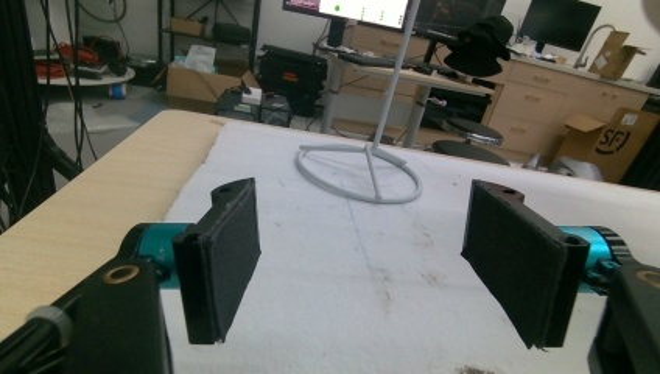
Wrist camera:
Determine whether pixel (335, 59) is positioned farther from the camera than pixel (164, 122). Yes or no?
yes
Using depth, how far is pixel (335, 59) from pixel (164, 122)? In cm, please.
124 cm
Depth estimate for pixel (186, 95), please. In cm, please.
238 cm
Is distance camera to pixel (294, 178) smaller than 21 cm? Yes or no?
no
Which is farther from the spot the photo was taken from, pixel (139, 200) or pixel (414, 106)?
pixel (414, 106)
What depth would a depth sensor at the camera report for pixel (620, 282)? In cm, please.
6 cm
